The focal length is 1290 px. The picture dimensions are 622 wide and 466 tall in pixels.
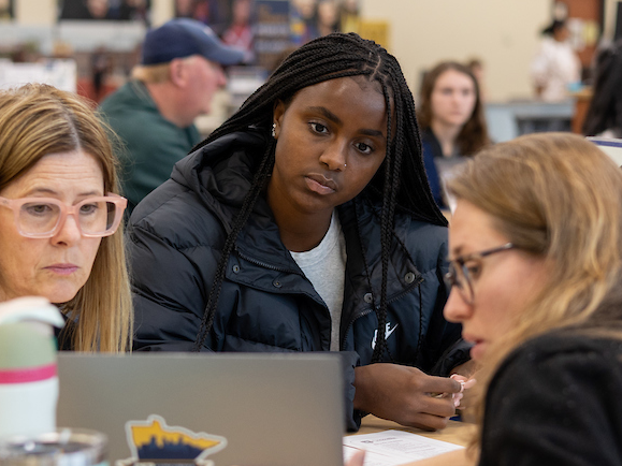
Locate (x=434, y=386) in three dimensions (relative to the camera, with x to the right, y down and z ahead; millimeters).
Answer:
(195, 242, 2030)

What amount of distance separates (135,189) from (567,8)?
36.5 feet

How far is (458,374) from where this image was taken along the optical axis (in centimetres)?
220

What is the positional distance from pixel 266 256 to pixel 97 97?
10144 mm

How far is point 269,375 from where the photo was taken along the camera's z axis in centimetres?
127

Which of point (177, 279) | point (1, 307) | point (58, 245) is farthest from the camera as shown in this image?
point (177, 279)

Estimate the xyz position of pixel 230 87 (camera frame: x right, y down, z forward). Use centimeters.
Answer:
(-70, -126, 1123)

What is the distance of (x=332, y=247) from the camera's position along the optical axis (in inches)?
91.2

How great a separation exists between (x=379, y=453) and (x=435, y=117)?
4210 mm

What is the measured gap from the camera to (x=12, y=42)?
37.4 feet

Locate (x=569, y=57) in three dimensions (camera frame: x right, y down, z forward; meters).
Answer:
(2.62, -1.77, 13.09)

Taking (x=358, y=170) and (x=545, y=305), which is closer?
(x=545, y=305)

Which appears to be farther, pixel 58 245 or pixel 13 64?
pixel 13 64

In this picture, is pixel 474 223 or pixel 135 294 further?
pixel 135 294

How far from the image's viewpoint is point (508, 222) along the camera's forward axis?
4.33 ft

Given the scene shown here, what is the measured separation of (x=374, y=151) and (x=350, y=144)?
1.9 inches

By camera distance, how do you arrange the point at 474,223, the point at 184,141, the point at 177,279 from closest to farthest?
the point at 474,223, the point at 177,279, the point at 184,141

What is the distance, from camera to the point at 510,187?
1318mm

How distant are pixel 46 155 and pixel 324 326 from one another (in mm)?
636

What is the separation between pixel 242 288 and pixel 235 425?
34.3 inches

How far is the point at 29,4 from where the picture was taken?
1147 cm

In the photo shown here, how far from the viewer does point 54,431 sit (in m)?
1.12

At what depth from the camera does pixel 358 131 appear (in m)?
2.17
